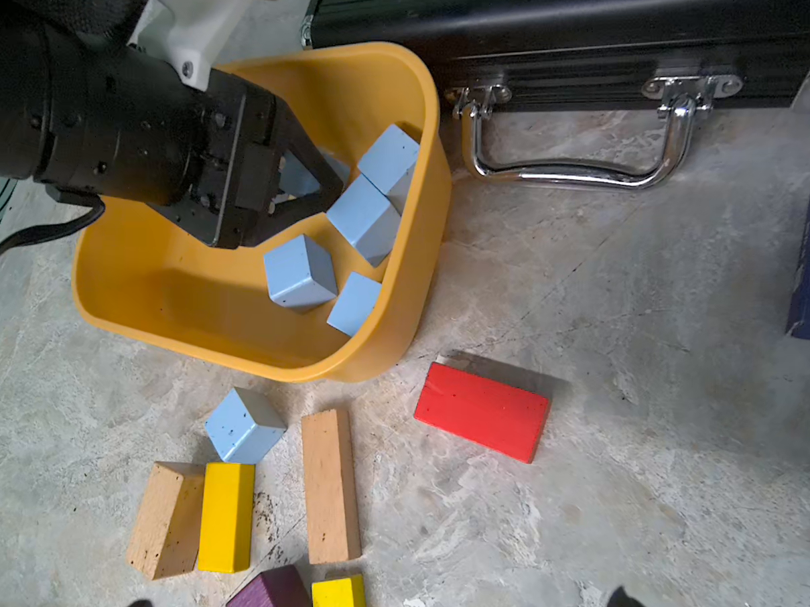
The blue cube has a width of 3.9 cm.
From the lens, the flat red wooden block is about 21.7 cm away.
Straight-line distance, the black ribbed case at (622, 11) to the mustard-yellow plastic tray at (433, 179): 9.3 cm.
distance from the blue cube at (244, 425) to the small matte sky-blue building blocks at (365, 218) is roughly 12.7 cm
Along the camera's viewing axis, the blue cube is 25.6 cm out.
The camera is separated from the mustard-yellow plastic tray by 21.1 cm.
